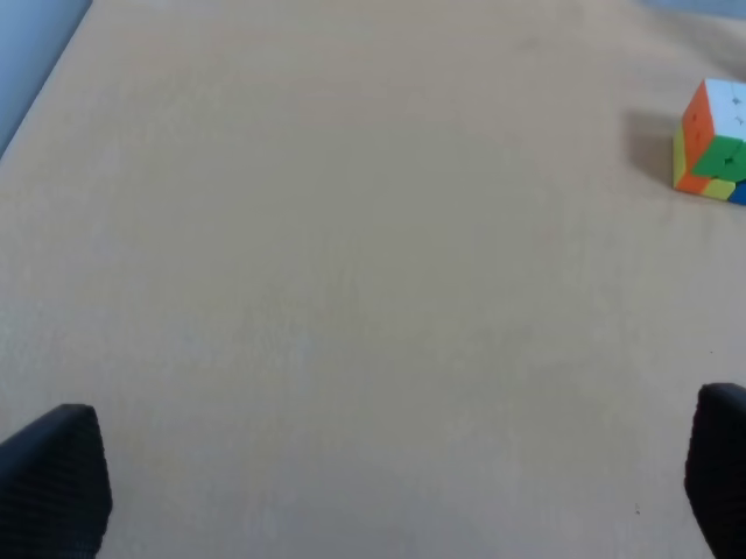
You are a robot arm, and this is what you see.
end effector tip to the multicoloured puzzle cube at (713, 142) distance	0.40 m
